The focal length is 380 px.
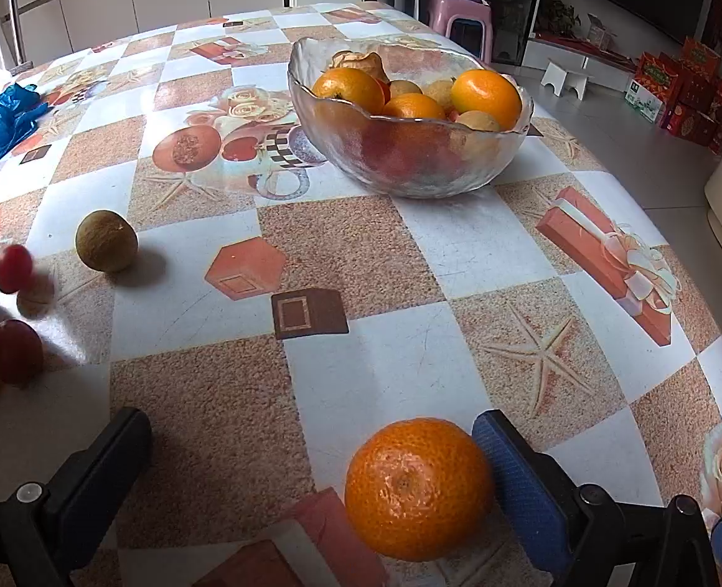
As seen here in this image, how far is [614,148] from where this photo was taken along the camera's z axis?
1529 mm

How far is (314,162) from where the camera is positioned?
19.4 centimetres

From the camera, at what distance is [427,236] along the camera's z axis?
168 millimetres

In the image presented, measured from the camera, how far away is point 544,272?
0.162 meters

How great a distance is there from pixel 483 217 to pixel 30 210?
0.251 m

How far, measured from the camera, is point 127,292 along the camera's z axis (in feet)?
0.435

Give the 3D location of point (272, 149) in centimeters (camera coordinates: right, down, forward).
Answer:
(-4.7, -8.1, 19.9)

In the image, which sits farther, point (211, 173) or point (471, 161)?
point (211, 173)

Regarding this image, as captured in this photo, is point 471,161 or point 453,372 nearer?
point 453,372

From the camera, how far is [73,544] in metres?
0.050

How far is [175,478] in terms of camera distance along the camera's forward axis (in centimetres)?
9.5

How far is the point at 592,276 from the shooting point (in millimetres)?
164

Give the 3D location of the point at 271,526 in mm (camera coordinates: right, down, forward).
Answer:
(-23, 66, 92)

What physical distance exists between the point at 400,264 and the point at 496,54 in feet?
7.383

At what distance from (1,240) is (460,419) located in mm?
242

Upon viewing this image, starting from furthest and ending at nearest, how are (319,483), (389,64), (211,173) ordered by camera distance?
1. (389,64)
2. (211,173)
3. (319,483)

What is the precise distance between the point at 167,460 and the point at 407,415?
77 millimetres

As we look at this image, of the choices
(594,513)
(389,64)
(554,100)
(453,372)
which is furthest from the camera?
(554,100)

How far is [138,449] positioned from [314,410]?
5.5 cm

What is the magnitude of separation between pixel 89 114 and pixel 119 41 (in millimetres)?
259

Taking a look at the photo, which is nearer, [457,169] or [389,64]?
[457,169]

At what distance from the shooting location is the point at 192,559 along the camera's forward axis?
82 mm

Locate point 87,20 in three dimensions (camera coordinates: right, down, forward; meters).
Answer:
(-0.971, -1.052, 0.884)
